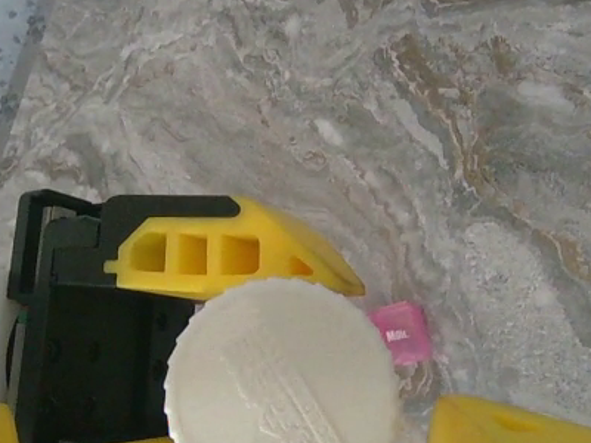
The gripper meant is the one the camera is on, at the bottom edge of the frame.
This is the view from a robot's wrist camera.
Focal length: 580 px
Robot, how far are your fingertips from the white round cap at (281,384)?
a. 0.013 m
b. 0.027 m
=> a. 0.013 m
